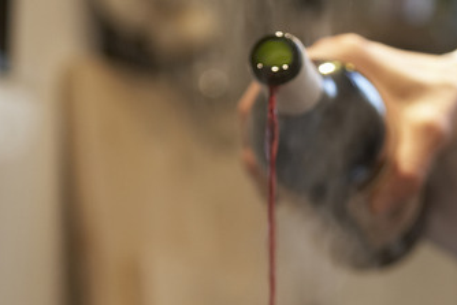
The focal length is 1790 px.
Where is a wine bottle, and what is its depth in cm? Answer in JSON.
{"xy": [330, 149], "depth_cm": 98.8}
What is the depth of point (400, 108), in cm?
105.6
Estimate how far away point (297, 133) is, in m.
0.967
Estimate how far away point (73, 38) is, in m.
1.358
